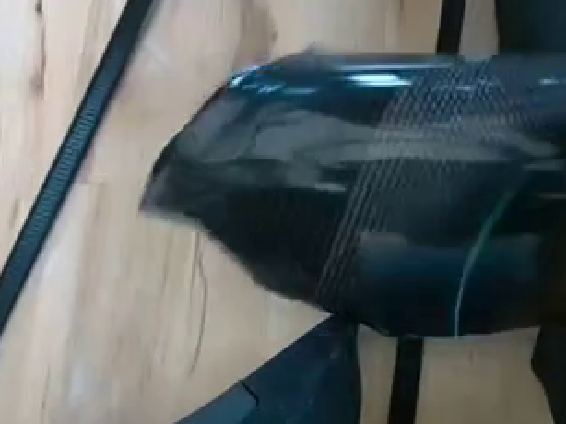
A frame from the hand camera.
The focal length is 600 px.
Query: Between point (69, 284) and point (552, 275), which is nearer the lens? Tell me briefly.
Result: Point (552, 275) is the nearer one.
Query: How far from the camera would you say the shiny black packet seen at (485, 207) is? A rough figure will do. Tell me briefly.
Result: It's 10 cm away.
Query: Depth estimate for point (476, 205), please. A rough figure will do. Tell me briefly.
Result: 10 cm or so.
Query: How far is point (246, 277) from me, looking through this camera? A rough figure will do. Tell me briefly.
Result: The camera is 12 cm from point (246, 277).
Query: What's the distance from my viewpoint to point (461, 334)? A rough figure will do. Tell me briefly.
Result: It's 10 cm away.
